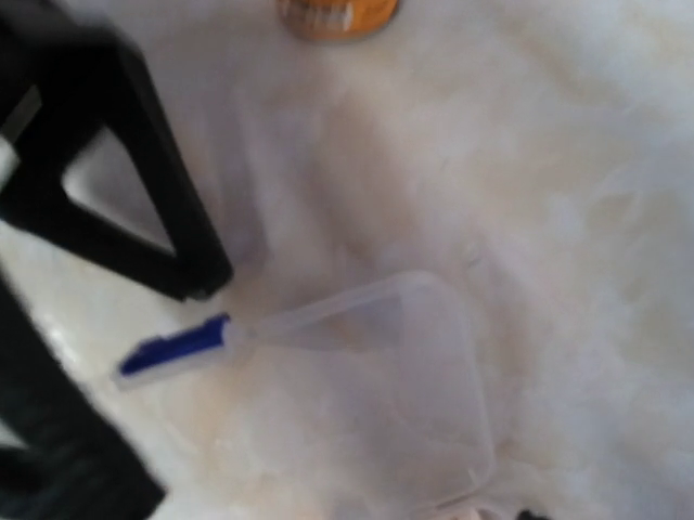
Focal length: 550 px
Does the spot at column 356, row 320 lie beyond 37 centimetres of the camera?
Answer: Nope
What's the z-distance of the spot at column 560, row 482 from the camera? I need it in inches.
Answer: 5.9
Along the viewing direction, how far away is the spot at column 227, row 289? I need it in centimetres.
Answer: 17.7
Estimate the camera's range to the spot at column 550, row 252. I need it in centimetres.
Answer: 17.3
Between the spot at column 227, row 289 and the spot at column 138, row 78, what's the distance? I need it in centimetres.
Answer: 7.1
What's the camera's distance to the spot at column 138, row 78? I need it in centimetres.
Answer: 14.3
